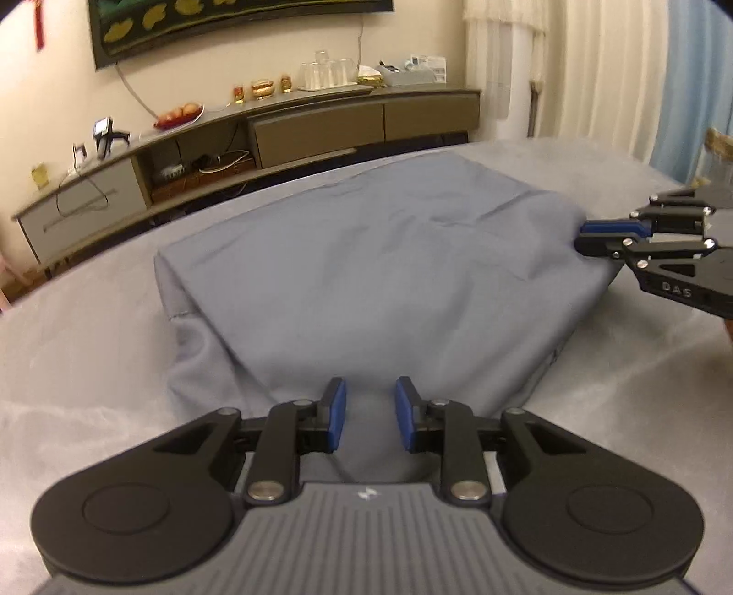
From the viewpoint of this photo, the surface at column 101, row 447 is 14.3 centimeters away.
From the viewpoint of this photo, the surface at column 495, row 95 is 141.2 centimeters away.
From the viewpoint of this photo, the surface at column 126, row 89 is 93.0 centimeters away.
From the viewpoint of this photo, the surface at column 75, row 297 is 24.9 centimeters away.
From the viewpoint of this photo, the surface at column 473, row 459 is 6.9 centimeters away.
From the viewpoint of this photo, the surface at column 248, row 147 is 123.5 centimeters away.
